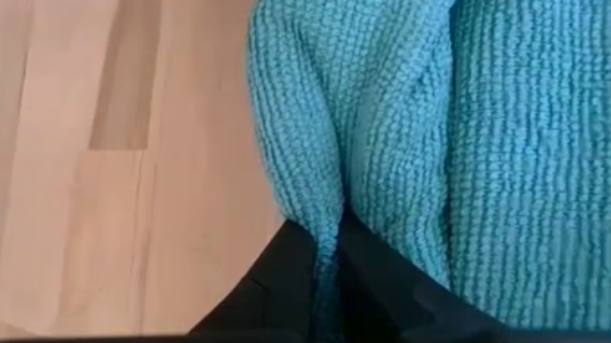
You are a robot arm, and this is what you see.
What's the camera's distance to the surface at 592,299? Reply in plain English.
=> Close to 0.098m.
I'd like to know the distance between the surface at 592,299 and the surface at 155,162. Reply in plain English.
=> Looks like 0.119m.
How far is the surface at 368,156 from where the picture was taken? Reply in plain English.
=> Roughly 0.102m.
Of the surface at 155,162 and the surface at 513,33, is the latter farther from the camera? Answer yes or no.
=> No
